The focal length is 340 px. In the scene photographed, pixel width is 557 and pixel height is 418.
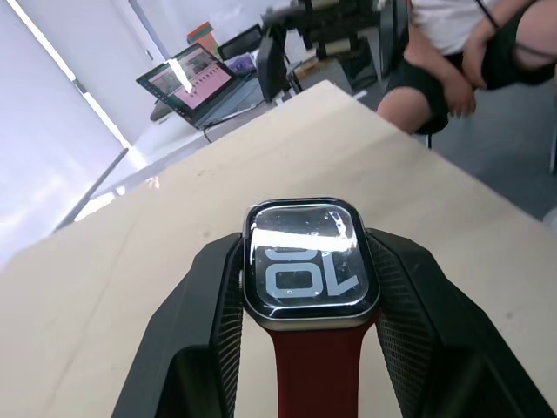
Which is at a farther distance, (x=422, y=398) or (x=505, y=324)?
(x=505, y=324)

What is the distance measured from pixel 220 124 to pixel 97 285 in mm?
510

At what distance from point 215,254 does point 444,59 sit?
2.948ft

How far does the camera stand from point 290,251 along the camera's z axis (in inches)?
3.60

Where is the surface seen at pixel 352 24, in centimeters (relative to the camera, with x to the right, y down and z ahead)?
(5.2, -12.6, 23.3)

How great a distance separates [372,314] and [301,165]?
330 mm

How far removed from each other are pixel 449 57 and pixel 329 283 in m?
0.906

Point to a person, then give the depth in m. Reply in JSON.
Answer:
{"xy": [452, 51], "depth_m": 0.807}

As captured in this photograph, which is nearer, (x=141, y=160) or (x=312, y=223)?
(x=312, y=223)

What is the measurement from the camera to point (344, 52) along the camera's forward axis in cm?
25.5

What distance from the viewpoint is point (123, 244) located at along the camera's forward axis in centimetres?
45.3

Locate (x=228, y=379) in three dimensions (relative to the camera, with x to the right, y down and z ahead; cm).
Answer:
(-1.0, 3.4, 6.8)

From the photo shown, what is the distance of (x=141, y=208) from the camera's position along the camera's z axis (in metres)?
0.529

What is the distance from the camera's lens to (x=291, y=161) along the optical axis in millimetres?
420

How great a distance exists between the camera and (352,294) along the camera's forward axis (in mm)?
80

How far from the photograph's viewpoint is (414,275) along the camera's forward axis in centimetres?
7.1

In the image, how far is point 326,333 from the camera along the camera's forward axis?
0.080 meters

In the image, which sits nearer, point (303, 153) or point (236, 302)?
point (236, 302)
